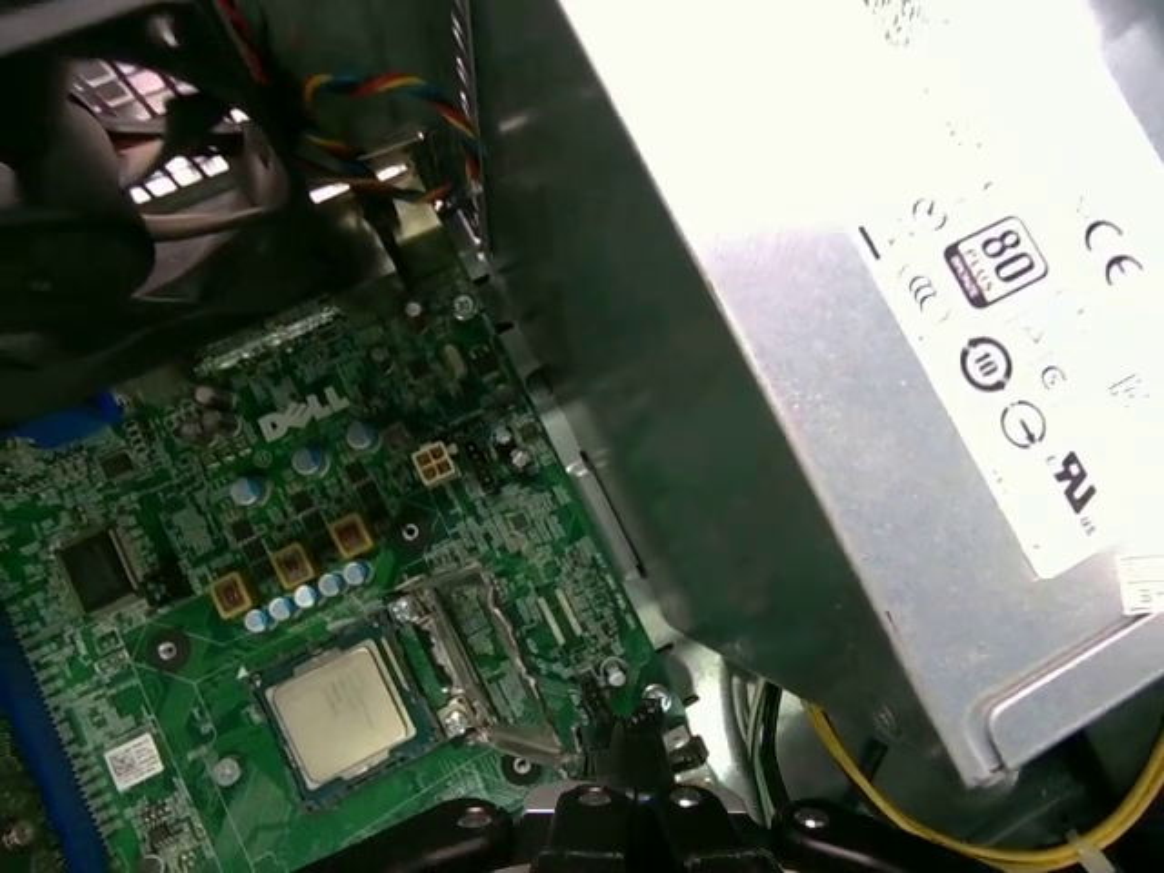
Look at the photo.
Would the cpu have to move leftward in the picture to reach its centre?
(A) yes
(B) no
B
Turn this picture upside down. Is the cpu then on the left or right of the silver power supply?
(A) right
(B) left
A
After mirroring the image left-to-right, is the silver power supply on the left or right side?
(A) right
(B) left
B
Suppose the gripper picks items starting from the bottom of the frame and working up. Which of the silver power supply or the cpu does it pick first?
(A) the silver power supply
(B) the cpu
B
